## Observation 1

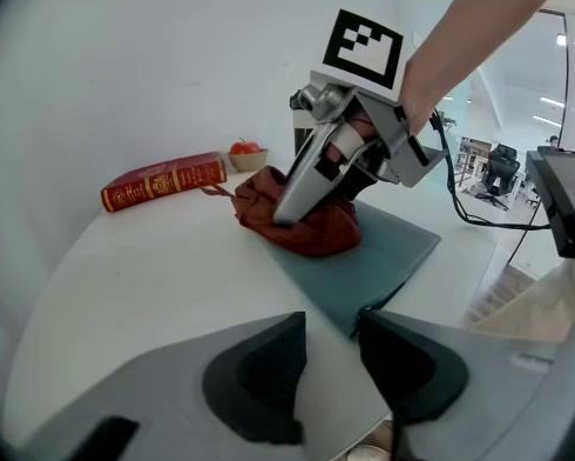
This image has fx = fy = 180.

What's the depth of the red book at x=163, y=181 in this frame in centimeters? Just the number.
33.7
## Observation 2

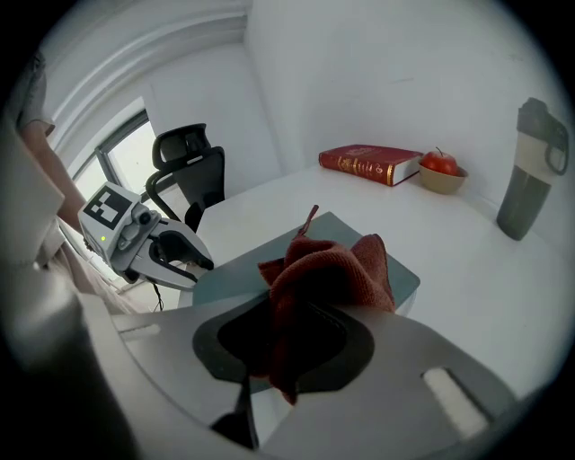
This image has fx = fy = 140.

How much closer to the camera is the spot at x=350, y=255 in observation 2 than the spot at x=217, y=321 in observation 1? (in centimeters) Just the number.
3.5
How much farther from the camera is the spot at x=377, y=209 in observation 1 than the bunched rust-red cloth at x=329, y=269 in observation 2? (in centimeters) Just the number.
13.7
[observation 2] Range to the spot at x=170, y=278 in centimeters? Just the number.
13.3
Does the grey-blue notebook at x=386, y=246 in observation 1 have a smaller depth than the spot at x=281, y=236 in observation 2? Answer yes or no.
Yes.
